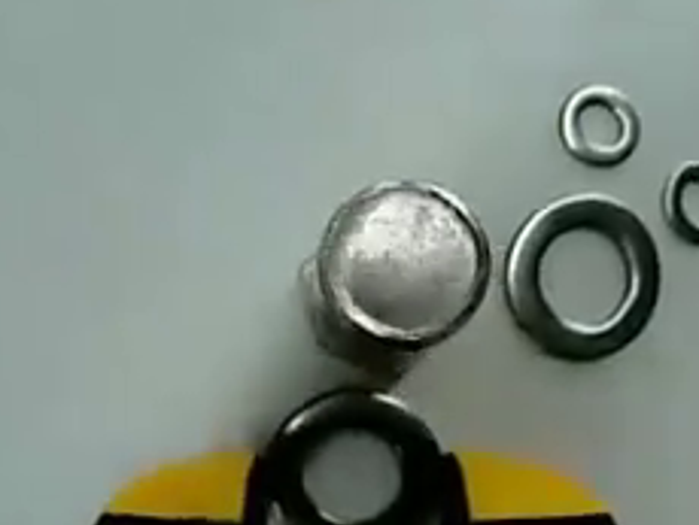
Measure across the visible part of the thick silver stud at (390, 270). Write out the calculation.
Actual size: about 1.8 cm
Edges: (345, 205), (440, 342)
Apparent size = sqrt((440 - 345)^2 + (342 - 205)^2) = 167 px
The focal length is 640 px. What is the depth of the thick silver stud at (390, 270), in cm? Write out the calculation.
Distance from the camera = focal length * actual size / apparent size = 640 * 1.8 / 167 = 6.9 cm
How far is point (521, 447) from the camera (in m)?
0.123
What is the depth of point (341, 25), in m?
0.148
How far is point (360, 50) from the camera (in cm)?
14.6
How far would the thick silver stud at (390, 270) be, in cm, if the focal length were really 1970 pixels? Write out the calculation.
Distance from the camera = focal length * actual size / apparent size = 1970 * 1.8 / 167 = 21.2 cm
